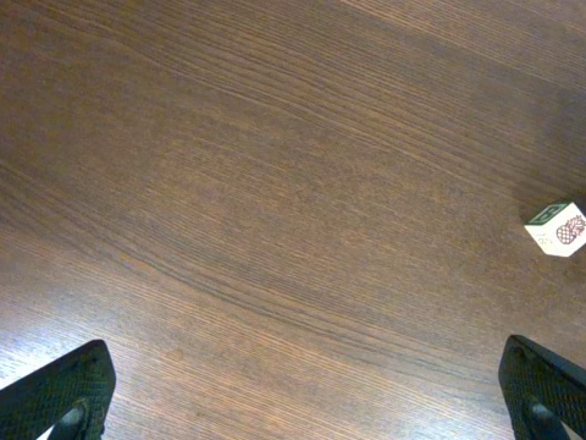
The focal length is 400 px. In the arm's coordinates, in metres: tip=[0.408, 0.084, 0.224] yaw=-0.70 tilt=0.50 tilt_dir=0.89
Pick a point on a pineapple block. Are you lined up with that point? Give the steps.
Pineapple block: pixel (559, 227)
Spot straight below the gripper: (311, 273)
Error right in the image ≈ 0.188 m
Error up in the image ≈ 0.039 m
Image right, in the arm's axes = (cos(yaw), sin(yaw)) = (cos(-0.70), sin(-0.70)) = (0.765, -0.644)
Image up, in the arm's axes = (-sin(yaw), cos(yaw)) = (0.644, 0.765)
Move = error right × image right + error up × image up = 0.188 × (0.765, -0.644) + 0.039 × (0.644, 0.765) = (0.169, -0.091) m
Target = tip + move = (0.408, 0.084) + (0.169, -0.091) = (0.577, -0.007) m
Distance to move = √(0.169² + (-0.091)²) = 0.192 m
Lined up (within 0.02 m)? 0.192 ≥ 0.02, so no
